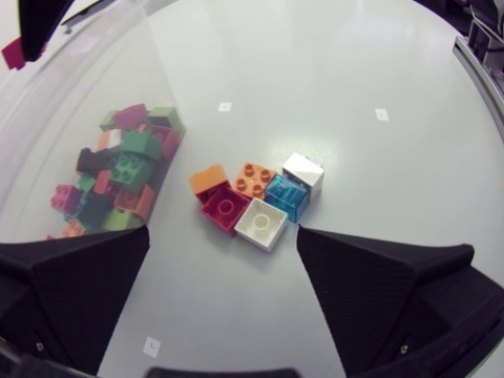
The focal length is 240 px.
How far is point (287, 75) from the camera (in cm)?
30.1
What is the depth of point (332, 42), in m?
0.322
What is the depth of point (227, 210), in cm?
20.5
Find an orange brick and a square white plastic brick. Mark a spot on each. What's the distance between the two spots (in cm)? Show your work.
Orange brick: pixel (254, 177), depth ≈ 21.0 cm
Square white plastic brick: pixel (260, 225), depth ≈ 18.3 cm
Difference in the image plane ≈ 3.7 cm
Depth difference = 21.0 - 18.3 = 2.7 cm
Distance = √(difference in the image plane² + depth difference²) = √(3.7² + 2.7²) = 4.6 cm
